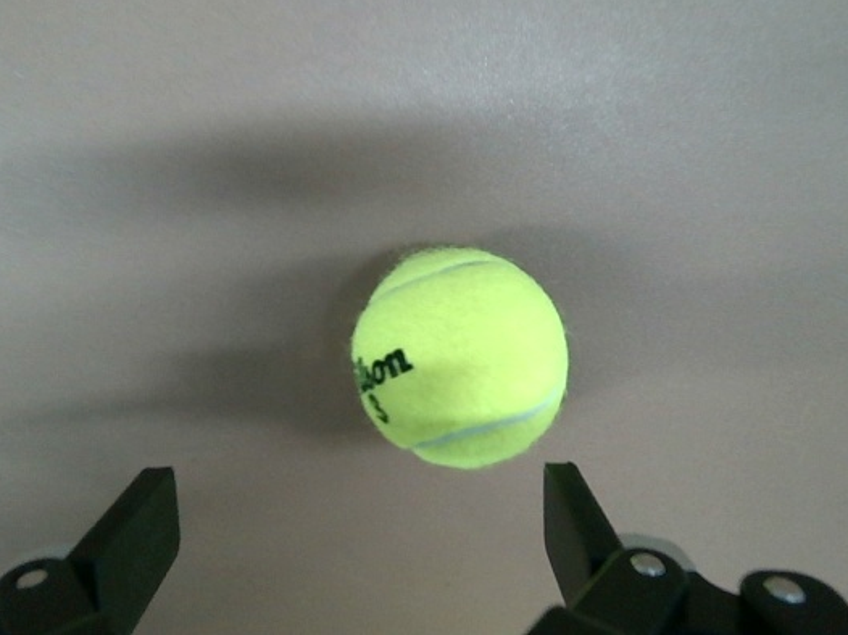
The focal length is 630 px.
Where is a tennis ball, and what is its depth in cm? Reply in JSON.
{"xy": [460, 356], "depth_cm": 17.2}
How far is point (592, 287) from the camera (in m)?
0.230
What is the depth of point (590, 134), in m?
0.220
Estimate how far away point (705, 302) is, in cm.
23.0
